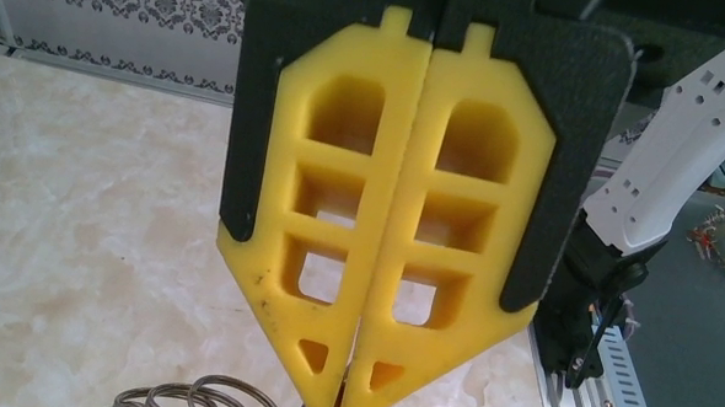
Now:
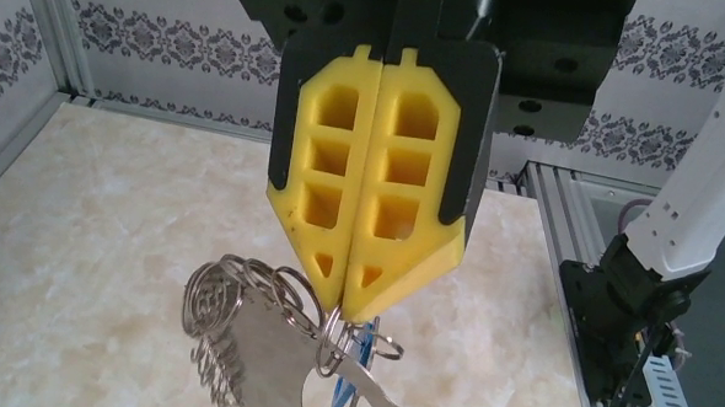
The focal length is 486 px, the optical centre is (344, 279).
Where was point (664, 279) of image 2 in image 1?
[624, 254]
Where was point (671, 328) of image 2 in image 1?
[622, 299]
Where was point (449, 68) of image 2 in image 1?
moved
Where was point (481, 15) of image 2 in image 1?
moved
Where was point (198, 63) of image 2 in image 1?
[134, 11]
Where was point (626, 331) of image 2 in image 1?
[580, 303]
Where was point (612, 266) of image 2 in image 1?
[571, 240]
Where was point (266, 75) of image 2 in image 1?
[210, 28]
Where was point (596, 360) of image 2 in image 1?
[552, 332]
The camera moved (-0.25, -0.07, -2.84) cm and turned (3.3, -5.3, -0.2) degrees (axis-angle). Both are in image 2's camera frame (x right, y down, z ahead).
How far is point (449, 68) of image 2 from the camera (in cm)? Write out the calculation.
In image 1: it moved, so can't triangulate
Depth ≈ 10.7 cm
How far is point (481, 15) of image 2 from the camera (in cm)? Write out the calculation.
In image 1: it moved, so can't triangulate
Depth ≈ 10.6 cm
